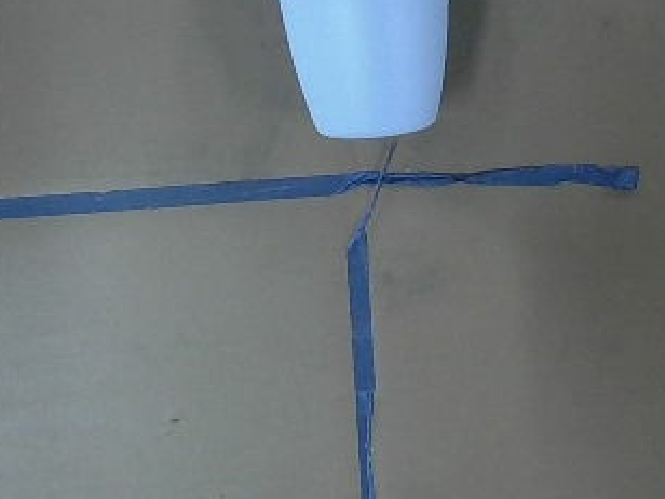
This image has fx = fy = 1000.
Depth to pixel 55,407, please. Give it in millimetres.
Pixel 55,407 sits about 493 millimetres away.

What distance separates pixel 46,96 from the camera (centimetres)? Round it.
Maybe 47 centimetres.

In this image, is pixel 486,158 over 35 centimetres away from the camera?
Yes

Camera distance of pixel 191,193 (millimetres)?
It's 476 millimetres away.

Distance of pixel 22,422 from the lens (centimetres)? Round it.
It's roughly 49 centimetres from the lens.

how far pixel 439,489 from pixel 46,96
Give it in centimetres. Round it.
~27 centimetres

